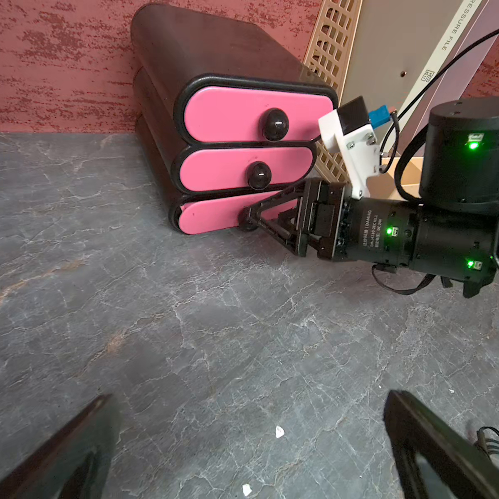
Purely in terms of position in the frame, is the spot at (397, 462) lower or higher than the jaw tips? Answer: Lower
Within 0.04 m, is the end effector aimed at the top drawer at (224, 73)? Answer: No
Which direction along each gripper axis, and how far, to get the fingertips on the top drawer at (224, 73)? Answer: 0.025 m to the left, 0.104 m up, 0.223 m forward
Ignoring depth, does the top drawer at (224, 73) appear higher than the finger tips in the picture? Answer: Yes
